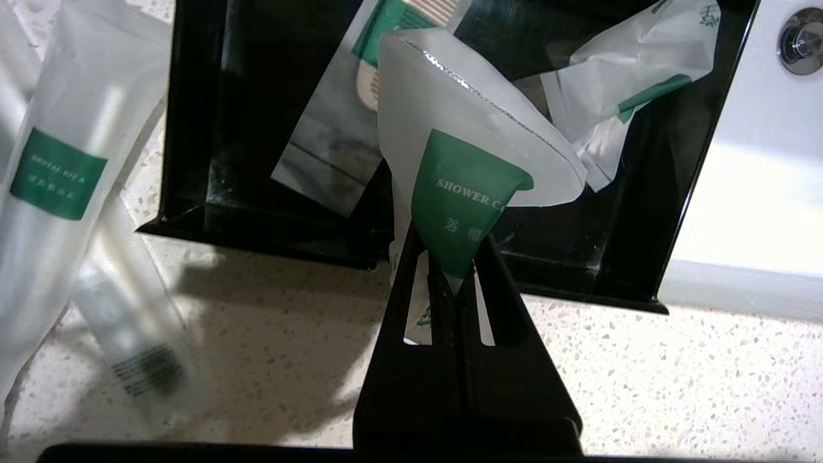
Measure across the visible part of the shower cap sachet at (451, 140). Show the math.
True size ~ 5.0 cm
Edge pixels: (380, 49), (504, 208)
Size in the image = sqrt((504 - 380)**2 + (208 - 49)**2) = 202 px
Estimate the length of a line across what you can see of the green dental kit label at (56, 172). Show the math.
True size ~ 2.8 cm
Edge pixels: (41, 209), (69, 145)
Size in the image = sqrt((69 - 41)**2 + (209 - 145)**2) = 70 px
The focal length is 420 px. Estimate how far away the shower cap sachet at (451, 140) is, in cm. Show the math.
Depth = focal length * true size / size in the image = 420 * 5.0 / 202 = 10.4 cm
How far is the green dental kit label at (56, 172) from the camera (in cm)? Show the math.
Depth = focal length * true size / size in the image = 420 * 2.8 / 70 = 16.8 cm
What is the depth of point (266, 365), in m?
0.213
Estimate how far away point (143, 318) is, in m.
0.191
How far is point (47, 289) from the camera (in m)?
0.176
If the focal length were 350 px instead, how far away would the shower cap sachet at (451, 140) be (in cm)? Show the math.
Depth = focal length * true size / size in the image = 350 * 5.0 / 202 = 8.7 cm
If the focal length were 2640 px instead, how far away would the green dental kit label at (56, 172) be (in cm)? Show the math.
Depth = focal length * true size / size in the image = 2640 * 2.8 / 70 = 105.6 cm
